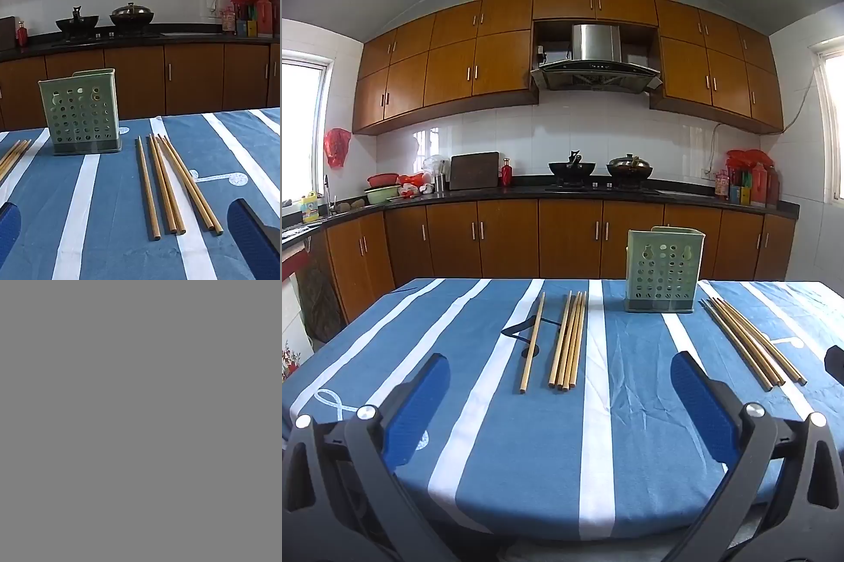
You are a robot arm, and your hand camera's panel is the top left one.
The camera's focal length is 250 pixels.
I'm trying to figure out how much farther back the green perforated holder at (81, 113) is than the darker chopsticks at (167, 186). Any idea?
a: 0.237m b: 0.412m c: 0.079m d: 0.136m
c
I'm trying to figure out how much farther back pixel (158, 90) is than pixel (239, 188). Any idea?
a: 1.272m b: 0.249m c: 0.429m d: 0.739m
a
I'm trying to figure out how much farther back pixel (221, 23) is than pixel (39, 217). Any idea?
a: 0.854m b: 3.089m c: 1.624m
c
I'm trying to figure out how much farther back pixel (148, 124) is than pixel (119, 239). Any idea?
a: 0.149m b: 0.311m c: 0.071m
b
